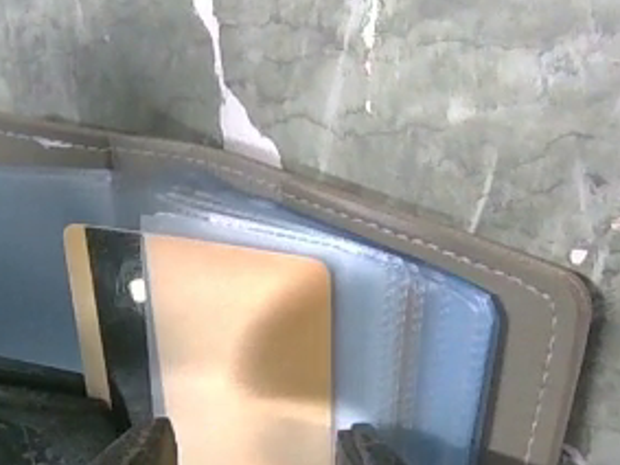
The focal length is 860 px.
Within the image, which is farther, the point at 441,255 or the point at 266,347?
the point at 266,347

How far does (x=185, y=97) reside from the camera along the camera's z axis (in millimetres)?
168

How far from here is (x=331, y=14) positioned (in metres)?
0.136

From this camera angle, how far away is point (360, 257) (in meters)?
0.134

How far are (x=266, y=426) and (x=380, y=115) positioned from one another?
0.061 metres

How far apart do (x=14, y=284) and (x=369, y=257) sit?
0.262ft

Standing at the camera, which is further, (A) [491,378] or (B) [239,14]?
(B) [239,14]

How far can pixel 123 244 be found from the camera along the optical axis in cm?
15.8

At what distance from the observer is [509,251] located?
4.95 inches

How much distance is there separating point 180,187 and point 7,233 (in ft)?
0.122

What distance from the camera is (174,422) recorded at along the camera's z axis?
0.550 feet

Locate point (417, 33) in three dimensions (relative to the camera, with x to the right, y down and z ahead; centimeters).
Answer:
(1.5, -2.8, 12.7)

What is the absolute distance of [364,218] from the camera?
14.0 cm

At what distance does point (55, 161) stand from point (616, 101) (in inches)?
4.85

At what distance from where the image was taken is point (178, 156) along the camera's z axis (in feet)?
0.555

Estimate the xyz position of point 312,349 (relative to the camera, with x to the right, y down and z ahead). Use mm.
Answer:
(0, 20, 145)

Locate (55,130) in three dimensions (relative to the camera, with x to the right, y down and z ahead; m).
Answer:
(-0.056, -0.022, 0.190)

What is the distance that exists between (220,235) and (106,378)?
0.149ft

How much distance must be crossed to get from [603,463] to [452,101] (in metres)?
0.058

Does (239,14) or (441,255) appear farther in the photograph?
(239,14)

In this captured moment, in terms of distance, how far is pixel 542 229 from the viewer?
122mm
